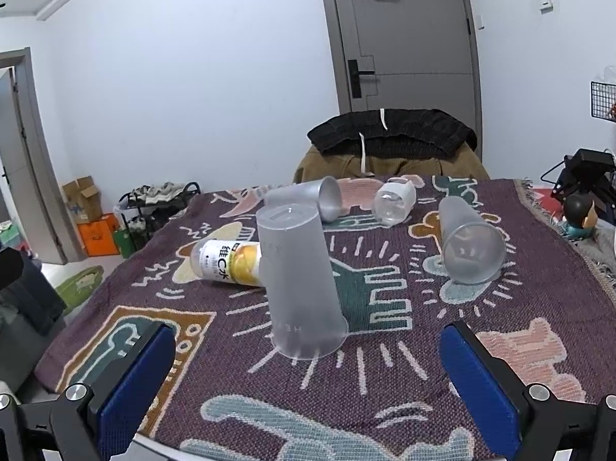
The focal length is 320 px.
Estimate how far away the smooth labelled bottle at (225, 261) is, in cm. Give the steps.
Actual size ≈ 6.0 cm
Opposite edges: (225, 283), (227, 240)
Size in pixels = √((227 − 225)² + (283 − 240)²) = 43 px
Depth = focal length × actual size ÷ size in pixels = 320 × 6.0 ÷ 43 = 44.7 cm
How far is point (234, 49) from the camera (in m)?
1.696
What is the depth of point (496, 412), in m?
0.063
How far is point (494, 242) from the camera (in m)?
0.343
